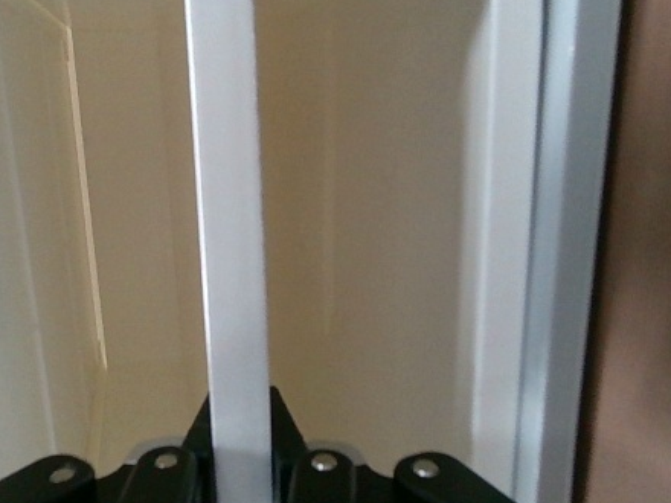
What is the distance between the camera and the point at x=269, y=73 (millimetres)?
262 mm
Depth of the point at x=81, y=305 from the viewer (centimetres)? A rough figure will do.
35 cm
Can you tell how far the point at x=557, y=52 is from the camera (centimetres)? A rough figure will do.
13 cm
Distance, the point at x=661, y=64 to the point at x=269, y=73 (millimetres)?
171 mm
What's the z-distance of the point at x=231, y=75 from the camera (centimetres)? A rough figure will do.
10 cm
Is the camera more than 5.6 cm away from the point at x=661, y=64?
Yes
